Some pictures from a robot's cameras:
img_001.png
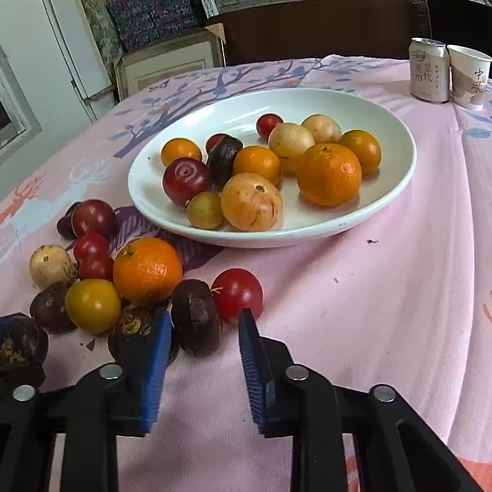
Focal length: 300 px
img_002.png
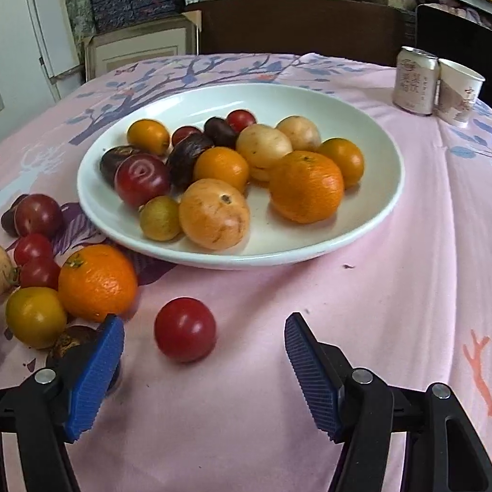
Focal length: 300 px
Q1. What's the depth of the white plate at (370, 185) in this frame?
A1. I'd say 7.1 inches.

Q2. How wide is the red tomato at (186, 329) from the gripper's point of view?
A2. I'd estimate 1.2 inches.

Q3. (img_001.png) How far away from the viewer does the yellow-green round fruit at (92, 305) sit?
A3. Looks like 6.7 inches.

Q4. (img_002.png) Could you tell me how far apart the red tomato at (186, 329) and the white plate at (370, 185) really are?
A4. It comes to 6.2 inches.

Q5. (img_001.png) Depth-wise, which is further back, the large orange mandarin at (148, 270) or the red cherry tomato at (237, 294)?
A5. the large orange mandarin

